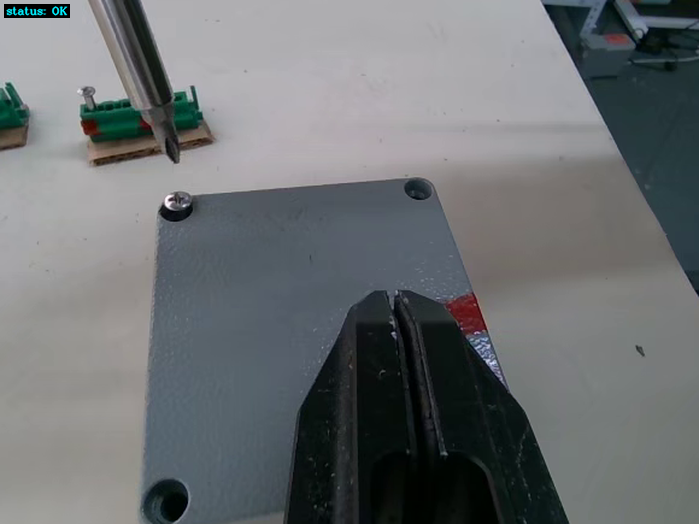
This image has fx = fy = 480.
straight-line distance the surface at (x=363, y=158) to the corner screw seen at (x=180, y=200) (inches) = 4.3
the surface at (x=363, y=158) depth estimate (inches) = 8.4
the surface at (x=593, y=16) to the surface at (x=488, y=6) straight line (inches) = 53.2
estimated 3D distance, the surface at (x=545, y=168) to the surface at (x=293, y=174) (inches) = 4.5
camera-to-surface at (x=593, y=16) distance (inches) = 53.8
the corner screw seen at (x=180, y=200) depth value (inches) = 4.7
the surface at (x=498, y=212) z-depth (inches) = 7.9
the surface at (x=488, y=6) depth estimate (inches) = 11.7
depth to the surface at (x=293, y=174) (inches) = 8.1
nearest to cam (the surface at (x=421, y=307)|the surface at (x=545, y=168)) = surface at (x=421, y=307)
